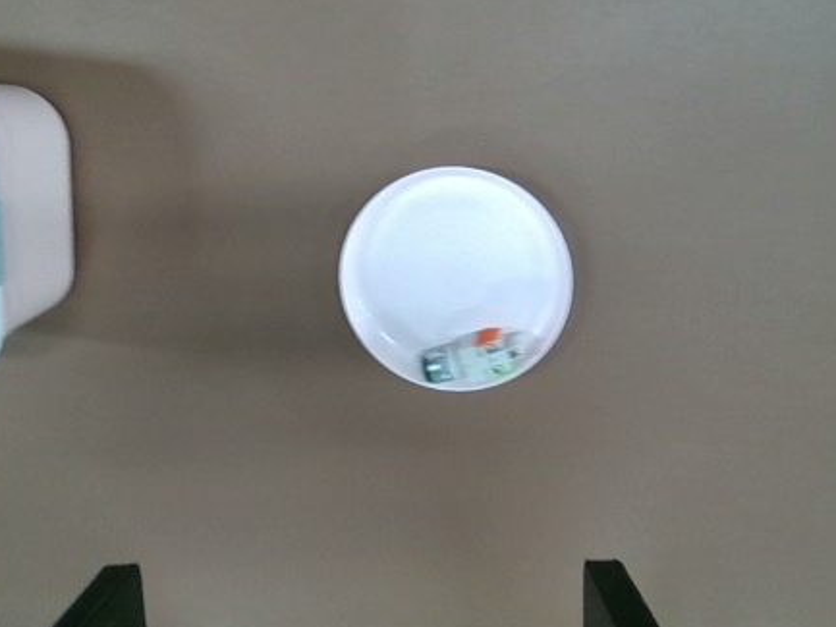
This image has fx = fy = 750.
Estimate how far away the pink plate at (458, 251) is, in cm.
60.5
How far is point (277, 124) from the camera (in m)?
0.607
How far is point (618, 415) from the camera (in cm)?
62.2
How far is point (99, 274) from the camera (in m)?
0.673
